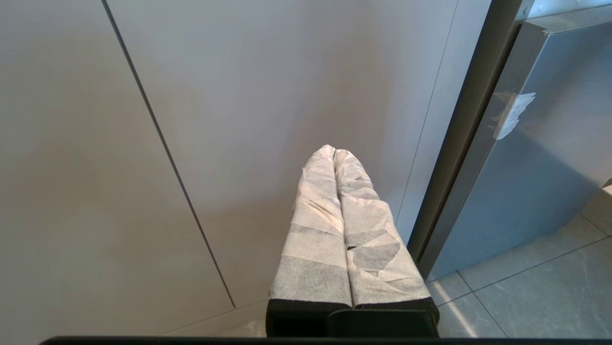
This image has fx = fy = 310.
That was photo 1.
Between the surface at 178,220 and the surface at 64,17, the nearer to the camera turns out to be the surface at 64,17.
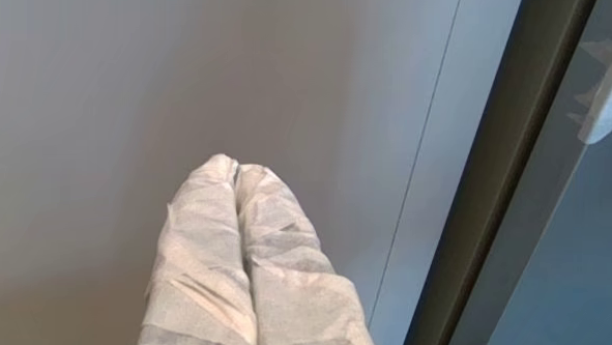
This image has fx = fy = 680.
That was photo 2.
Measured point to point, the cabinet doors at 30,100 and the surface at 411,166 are 15.3 inches apart.
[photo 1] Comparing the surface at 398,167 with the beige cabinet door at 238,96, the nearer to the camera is the beige cabinet door at 238,96.
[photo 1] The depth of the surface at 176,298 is 28.1 inches.
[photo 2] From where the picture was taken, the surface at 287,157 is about 23.4 inches away.
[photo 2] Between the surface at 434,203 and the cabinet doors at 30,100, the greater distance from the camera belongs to the surface at 434,203.
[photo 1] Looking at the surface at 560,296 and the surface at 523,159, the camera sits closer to the surface at 523,159.
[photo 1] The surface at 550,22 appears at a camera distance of 18.9 inches.
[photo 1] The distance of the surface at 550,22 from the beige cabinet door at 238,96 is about 19.4 inches.
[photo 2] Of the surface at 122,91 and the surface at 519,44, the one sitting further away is the surface at 519,44.
